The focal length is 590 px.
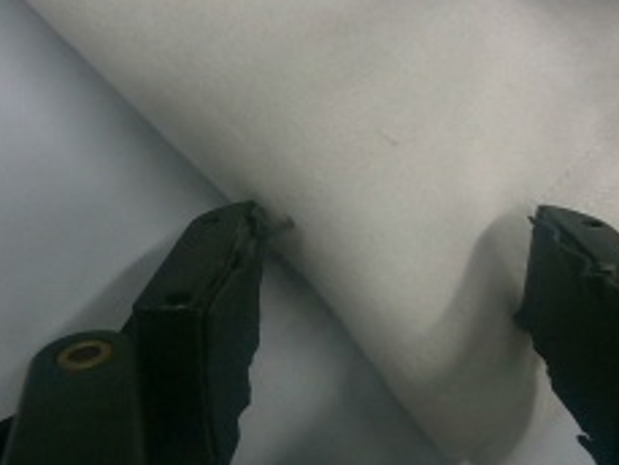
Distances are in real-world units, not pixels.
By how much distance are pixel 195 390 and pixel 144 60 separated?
2.03 inches

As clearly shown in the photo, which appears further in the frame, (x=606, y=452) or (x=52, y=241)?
(x=52, y=241)

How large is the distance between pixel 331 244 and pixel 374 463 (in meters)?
0.042

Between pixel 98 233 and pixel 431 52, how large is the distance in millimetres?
66

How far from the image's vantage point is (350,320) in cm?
8.7

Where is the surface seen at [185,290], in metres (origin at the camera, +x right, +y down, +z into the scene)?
(-0.014, 0.007, 0.068)

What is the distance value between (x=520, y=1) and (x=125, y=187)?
0.081 m

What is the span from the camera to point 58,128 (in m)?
0.114

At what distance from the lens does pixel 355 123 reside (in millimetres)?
89

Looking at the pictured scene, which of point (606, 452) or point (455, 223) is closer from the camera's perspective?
point (606, 452)

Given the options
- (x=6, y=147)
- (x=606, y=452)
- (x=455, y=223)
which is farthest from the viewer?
(x=6, y=147)

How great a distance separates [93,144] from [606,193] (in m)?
0.093

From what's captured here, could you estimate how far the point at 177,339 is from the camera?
6.5 centimetres

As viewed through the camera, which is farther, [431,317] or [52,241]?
[52,241]

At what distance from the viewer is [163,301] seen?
0.217ft

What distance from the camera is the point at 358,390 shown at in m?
0.104

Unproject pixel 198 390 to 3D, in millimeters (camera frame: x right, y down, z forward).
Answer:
(-12, 18, 66)

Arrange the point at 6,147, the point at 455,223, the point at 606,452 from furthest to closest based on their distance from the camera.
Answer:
the point at 6,147 → the point at 455,223 → the point at 606,452

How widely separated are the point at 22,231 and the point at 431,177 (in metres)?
0.071

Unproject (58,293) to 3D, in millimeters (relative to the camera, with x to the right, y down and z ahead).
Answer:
(-43, 10, 103)

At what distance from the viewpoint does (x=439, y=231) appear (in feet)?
0.288

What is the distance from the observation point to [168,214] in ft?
0.363

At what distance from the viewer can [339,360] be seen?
0.347 ft
